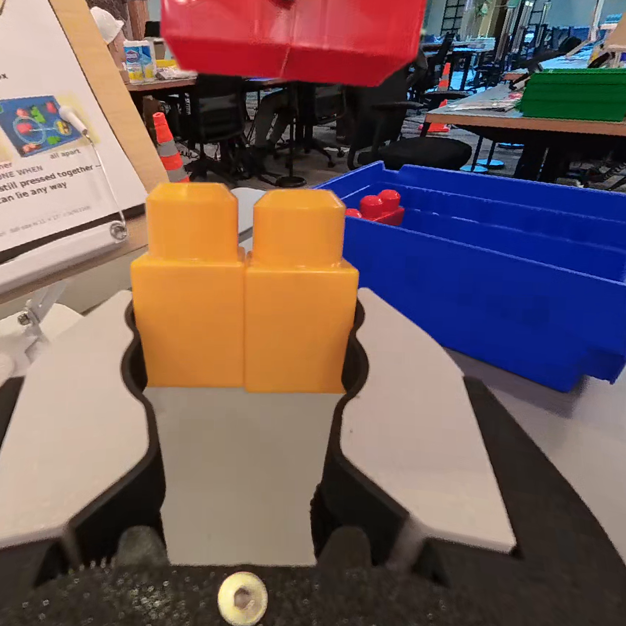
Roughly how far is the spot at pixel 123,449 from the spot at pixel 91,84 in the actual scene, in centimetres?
The vector from the spot at pixel 123,449 to the spot at pixel 91,84 has a length of 31.2 centimetres.
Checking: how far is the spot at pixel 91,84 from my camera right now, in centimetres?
The spot at pixel 91,84 lies at roughly 27.4 centimetres from the camera.
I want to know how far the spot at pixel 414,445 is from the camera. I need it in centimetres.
Looking through the camera, the spot at pixel 414,445 is about 7.7 centimetres away.
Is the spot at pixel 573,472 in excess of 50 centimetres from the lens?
No
